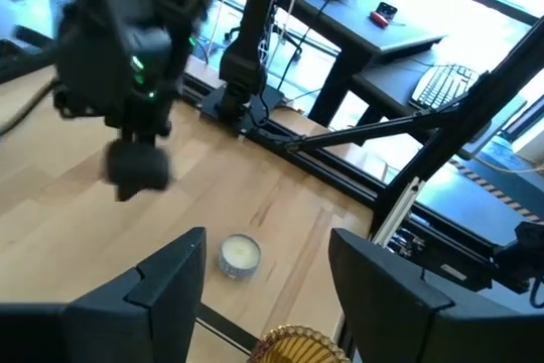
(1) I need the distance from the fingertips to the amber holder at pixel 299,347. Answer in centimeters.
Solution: 12.7
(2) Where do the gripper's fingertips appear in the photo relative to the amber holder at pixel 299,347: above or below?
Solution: above
